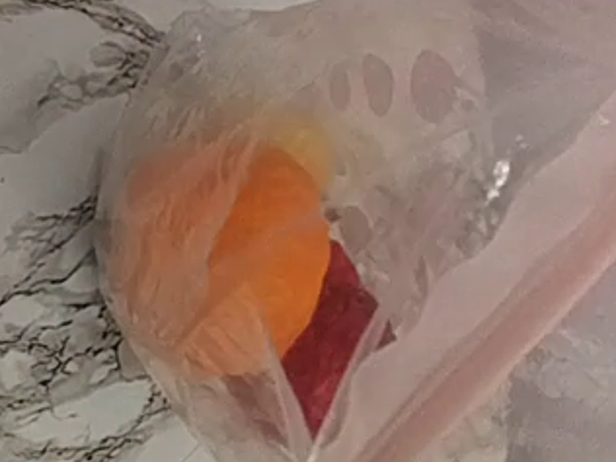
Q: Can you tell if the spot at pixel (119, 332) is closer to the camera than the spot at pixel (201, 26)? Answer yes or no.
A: Yes
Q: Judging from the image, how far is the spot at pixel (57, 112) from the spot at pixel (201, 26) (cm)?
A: 10.6 cm
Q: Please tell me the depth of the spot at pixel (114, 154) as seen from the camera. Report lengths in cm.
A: 31.0 cm
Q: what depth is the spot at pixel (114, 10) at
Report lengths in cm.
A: 31.8 cm
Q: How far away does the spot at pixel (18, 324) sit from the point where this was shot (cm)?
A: 26.9 cm
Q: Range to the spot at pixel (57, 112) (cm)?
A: 29.1 cm
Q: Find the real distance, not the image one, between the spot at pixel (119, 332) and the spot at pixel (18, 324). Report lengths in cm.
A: 5.4 cm
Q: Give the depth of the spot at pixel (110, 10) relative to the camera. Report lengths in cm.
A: 31.6 cm
